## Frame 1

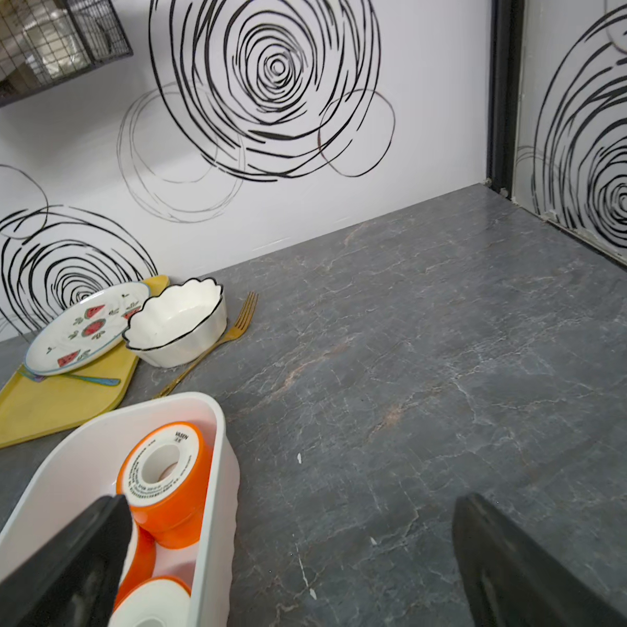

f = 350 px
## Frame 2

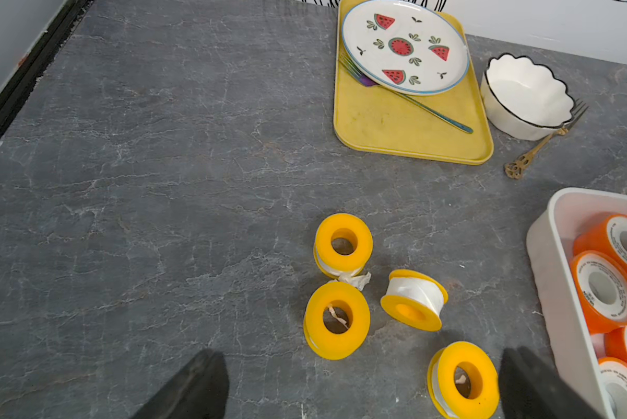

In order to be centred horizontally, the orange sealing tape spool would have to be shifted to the left.
